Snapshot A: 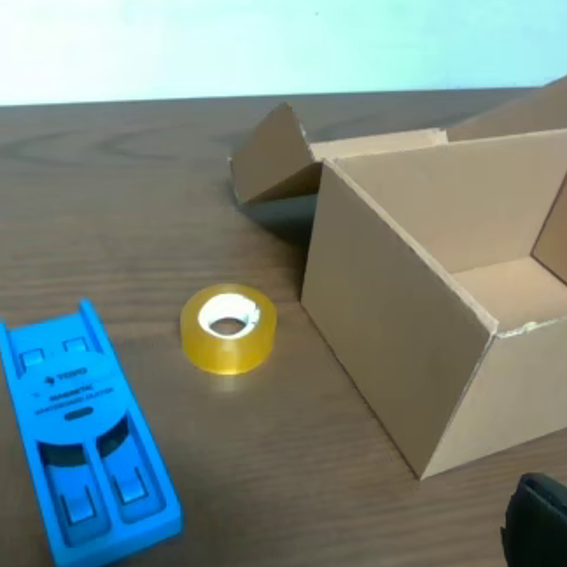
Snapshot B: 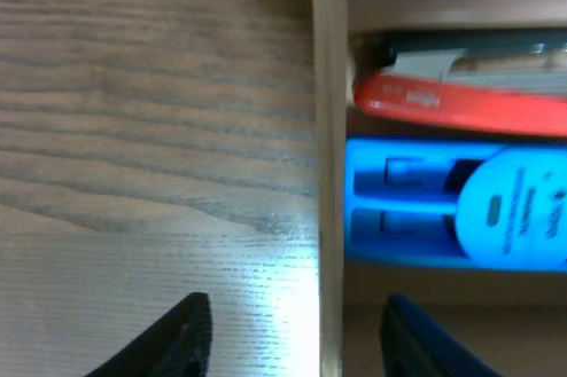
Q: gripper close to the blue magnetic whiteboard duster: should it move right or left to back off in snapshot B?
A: left
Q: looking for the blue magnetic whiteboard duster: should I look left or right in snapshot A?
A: left
